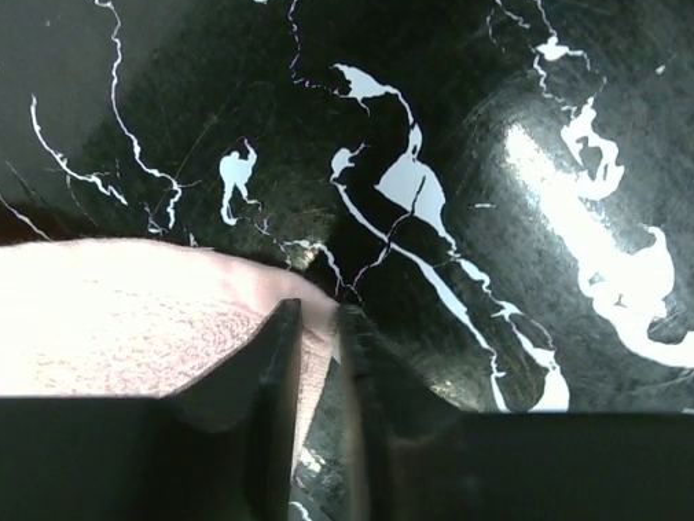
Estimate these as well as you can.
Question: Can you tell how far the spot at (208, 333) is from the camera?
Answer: The spot at (208, 333) appears at a camera distance of 6.2 inches.

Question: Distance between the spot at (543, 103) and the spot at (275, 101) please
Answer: The spot at (543, 103) and the spot at (275, 101) are 2.6 inches apart.

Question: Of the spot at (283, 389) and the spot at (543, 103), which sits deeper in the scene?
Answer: Between the spot at (543, 103) and the spot at (283, 389), the one that lies farther from the camera is the spot at (543, 103).

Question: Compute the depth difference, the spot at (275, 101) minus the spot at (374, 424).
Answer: The spot at (275, 101) is more remote from the camera than the spot at (374, 424) by 2.7 inches.

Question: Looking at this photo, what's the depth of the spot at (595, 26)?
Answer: The spot at (595, 26) is at a depth of 4.8 inches.

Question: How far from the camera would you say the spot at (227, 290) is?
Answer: The camera sees the spot at (227, 290) at a depth of 6.0 inches.

